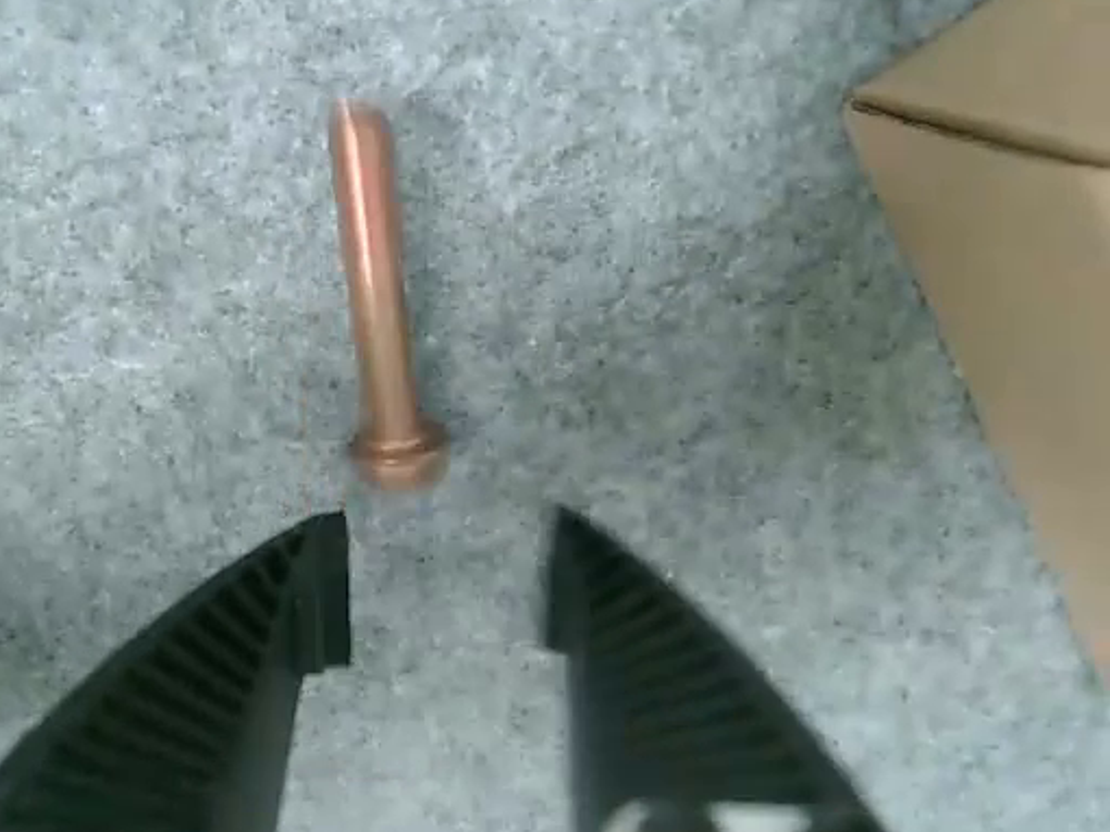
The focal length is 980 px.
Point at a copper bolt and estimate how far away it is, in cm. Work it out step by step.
Location: (377, 288)
Endpoints: (374, 109), (402, 487)
Size in the image = √((402 − 374)² + (487 − 109)²) = 379 px
Actual size ≈ 7.2 cm
Distance from the camera = focal length × actual size ÷ size in the image = 980 × 7.2 ÷ 379 = 18.6 cm
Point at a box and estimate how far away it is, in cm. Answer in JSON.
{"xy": [1026, 249], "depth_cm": 15.1}
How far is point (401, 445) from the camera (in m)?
0.19
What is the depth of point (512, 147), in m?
0.18
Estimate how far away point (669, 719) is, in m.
0.09
